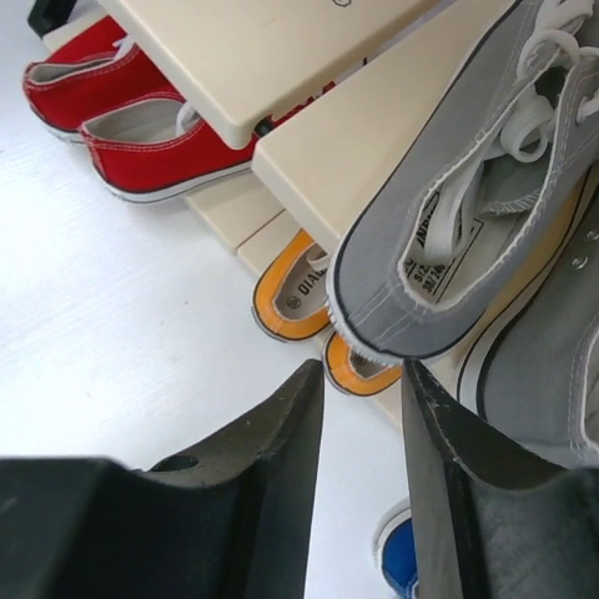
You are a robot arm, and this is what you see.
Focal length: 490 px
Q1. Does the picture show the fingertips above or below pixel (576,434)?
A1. Above.

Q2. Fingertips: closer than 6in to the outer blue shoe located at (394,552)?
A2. No.

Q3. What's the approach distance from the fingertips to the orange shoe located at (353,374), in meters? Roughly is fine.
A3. 0.11m.

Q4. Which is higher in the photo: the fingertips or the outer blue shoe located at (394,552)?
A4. The fingertips.

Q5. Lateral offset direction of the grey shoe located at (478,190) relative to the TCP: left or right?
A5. Right.

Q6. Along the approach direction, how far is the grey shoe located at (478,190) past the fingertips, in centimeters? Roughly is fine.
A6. 7cm.

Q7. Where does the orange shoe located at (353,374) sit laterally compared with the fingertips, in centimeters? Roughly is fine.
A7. 1cm to the left.

